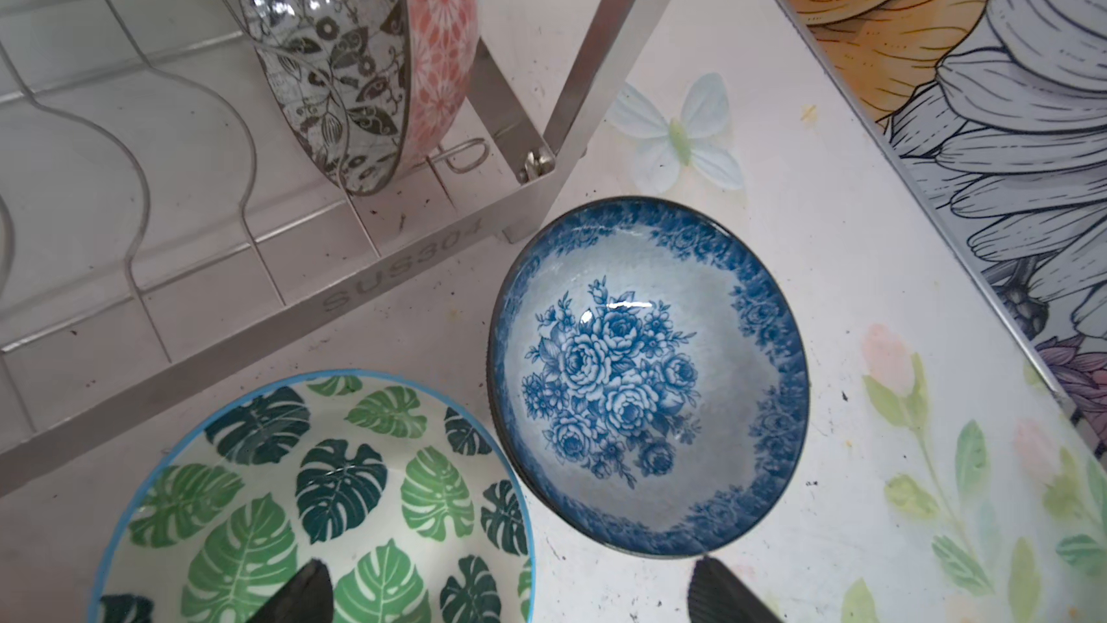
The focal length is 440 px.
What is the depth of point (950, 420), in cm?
29.1
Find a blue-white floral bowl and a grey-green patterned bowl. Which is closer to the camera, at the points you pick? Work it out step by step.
Blue-white floral bowl: pixel (648, 362), depth ~ 20.0 cm
Grey-green patterned bowl: pixel (341, 468), depth ~ 17.5 cm
Compare the depths: 17.5 < 20.0
Closer: grey-green patterned bowl
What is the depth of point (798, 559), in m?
0.237
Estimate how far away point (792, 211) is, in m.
0.298
